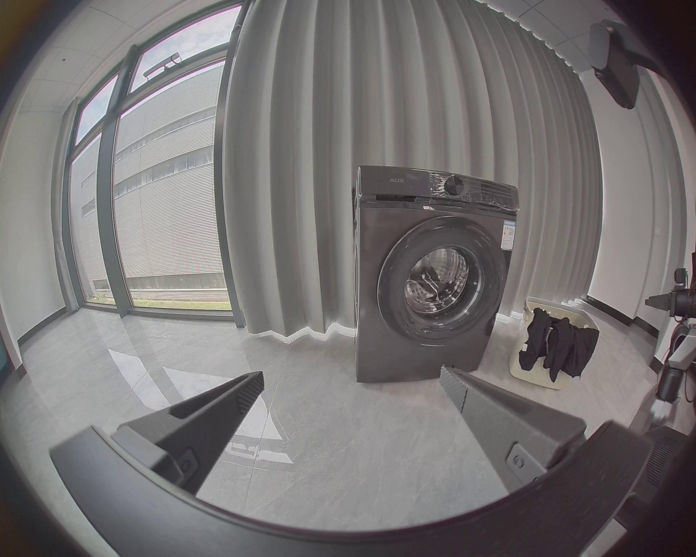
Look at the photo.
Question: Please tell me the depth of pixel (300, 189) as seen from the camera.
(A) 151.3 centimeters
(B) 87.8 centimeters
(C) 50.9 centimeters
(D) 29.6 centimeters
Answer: B

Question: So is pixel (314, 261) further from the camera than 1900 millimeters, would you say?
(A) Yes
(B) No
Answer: B

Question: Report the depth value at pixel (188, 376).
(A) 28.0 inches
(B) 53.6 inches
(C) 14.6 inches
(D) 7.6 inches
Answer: A

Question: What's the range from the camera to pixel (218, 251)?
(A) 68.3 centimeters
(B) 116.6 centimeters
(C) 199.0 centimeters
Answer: B

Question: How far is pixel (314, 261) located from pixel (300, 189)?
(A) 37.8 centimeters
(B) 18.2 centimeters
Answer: A

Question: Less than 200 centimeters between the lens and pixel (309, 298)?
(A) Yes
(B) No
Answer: A

